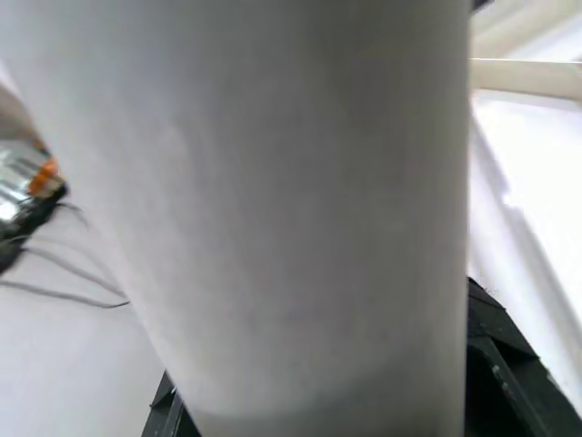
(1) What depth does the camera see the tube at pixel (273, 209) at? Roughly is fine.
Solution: 5 cm
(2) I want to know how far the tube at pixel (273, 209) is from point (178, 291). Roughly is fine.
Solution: 2 cm
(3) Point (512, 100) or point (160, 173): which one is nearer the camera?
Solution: Point (160, 173)
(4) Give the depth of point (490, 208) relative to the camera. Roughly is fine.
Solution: 24 cm
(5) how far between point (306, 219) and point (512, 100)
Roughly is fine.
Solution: 34 cm
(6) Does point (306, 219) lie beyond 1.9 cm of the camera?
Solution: Yes
